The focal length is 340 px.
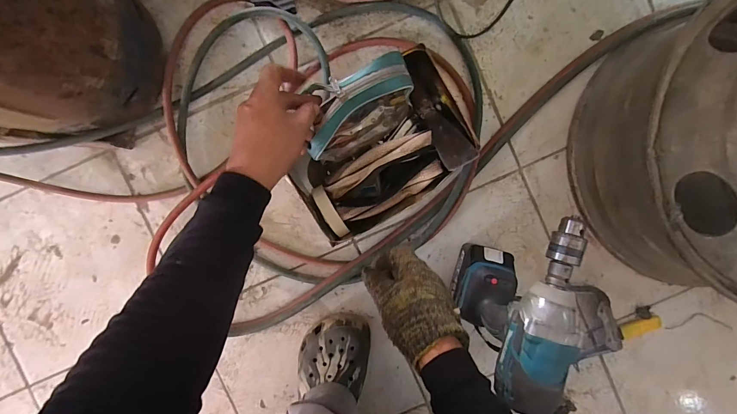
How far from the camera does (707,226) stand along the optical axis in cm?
51.0

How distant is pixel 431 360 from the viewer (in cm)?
32.3

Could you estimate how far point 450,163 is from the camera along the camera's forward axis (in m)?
0.48

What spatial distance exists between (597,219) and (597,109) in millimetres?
175

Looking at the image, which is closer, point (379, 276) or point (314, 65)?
point (379, 276)

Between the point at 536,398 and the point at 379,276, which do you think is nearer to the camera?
the point at 536,398

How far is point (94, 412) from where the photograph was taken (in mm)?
243

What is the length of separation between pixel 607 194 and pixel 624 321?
0.765 feet

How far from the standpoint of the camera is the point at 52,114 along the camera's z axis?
1.398 feet

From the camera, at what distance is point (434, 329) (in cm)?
33.0

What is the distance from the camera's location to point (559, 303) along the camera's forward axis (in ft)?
1.11

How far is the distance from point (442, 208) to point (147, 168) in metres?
0.49

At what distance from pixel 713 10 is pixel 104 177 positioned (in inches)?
34.38

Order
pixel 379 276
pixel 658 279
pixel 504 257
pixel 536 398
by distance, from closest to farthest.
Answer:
pixel 536 398 → pixel 379 276 → pixel 504 257 → pixel 658 279

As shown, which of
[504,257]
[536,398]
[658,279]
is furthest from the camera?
[658,279]

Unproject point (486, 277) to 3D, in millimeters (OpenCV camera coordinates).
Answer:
(167, 100, 485)

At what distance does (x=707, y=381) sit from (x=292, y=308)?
0.73 meters

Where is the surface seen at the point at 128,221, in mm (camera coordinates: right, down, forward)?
(-396, 24, 568)

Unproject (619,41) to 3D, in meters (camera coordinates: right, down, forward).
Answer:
(0.412, -0.272, 0.564)

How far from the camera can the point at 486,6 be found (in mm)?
570

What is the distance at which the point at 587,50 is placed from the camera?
0.57 meters

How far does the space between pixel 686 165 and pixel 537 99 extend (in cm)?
22.2

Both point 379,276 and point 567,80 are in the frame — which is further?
point 567,80
